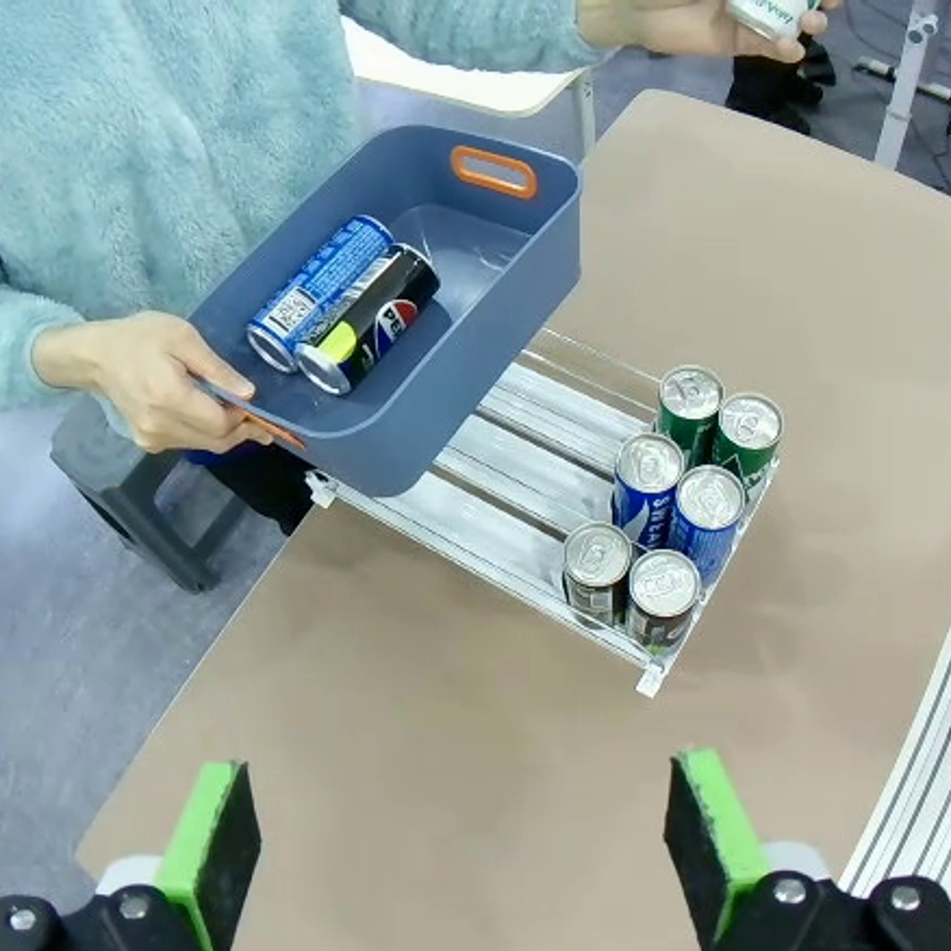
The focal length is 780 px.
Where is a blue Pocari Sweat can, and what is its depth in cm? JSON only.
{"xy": [650, 465], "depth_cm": 57.3}
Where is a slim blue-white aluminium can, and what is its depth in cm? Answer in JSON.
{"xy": [708, 515], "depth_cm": 55.0}
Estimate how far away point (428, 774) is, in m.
0.645
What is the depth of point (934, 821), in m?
0.662
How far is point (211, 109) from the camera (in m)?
0.567
